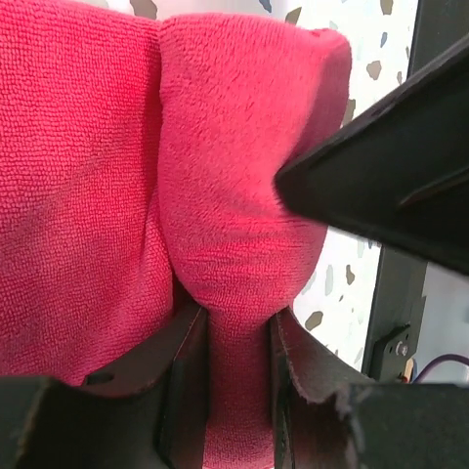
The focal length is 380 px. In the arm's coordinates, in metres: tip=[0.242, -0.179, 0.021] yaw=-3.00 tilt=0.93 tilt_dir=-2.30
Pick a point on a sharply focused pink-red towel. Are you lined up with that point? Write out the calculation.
Sharply focused pink-red towel: pixel (115, 144)
Going straight down, the gripper lands at: (218, 290)
Gap right in the picture ~ -0.041 m
Gap up in the picture ~ 0.060 m
Picture right, in the arm's axes = (cos(yaw), sin(yaw)) = (cos(-3.00), sin(-3.00)) = (-0.990, -0.141)
Picture up, in the arm's axes = (-sin(yaw), cos(yaw)) = (0.141, -0.990)
Move = gap right * picture right + gap up * picture up = -0.041 * (-0.990, -0.141) + 0.060 * (0.141, -0.990) = (0.049, -0.054) m
New position = tip + move = (0.242, -0.179) + (0.049, -0.054) = (0.291, -0.233) m
Distance to move = sqrt(0.049**2 + (-0.054)**2) = 0.073 m
Lined up (within 0.02 m)? 0.073 >= 0.02, so no
